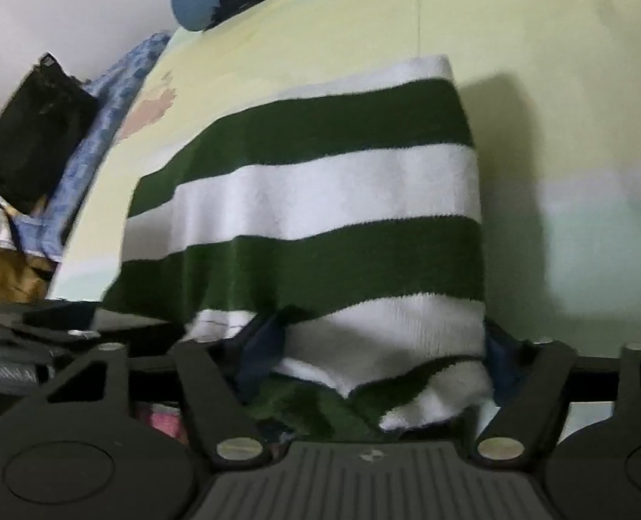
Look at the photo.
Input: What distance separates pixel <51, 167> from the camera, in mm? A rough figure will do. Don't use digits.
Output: Six hundred five millimetres.
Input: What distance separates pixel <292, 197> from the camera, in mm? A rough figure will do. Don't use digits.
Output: One hundred fifty-eight millimetres.
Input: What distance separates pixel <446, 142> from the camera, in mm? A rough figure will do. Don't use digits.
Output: One hundred thirty-four millimetres.
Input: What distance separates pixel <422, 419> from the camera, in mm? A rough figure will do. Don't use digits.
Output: One hundred eight millimetres.
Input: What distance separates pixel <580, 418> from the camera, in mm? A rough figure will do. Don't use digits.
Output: One hundred three millimetres.
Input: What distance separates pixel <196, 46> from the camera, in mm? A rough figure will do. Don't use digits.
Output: Four hundred sixty-five millimetres.
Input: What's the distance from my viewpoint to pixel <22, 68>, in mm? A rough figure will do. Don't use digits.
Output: Nine hundred millimetres.
